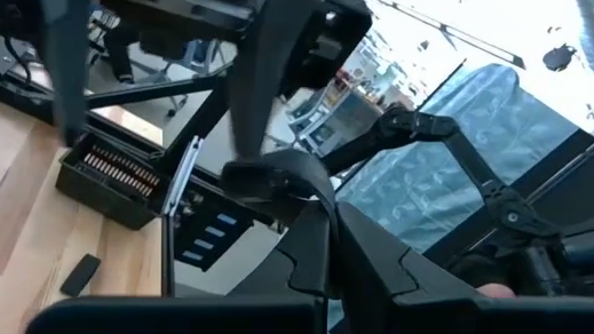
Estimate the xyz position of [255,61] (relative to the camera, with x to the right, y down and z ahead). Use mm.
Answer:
(-17, -43, 149)

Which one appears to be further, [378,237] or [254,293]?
[378,237]

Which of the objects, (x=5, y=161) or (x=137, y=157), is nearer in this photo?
(x=5, y=161)

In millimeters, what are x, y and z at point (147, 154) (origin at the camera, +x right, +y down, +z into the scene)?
(-288, -23, 707)

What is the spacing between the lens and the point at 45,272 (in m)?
0.417

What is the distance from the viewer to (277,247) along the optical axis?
0.075 meters

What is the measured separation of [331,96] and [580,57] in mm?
2282

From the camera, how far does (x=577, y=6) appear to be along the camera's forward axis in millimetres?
2877

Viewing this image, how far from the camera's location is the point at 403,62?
421.5 cm

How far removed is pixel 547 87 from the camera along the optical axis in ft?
11.460

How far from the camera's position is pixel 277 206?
0.120 m

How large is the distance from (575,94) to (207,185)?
3.805 meters

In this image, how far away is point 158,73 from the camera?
3028mm

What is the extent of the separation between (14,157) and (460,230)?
186.4cm

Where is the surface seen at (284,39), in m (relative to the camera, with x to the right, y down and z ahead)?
(-0.005, -0.055, 0.160)

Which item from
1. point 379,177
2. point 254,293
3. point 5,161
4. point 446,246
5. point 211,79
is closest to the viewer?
point 254,293

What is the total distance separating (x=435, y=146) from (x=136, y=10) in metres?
2.049

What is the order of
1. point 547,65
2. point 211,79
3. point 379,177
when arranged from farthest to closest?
point 547,65, point 379,177, point 211,79

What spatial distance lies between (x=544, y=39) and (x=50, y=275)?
14.300 ft

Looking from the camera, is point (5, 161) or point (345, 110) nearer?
point (5, 161)

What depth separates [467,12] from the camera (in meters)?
3.906

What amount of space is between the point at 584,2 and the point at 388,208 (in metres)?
2.402

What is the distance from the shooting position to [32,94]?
1.930ft
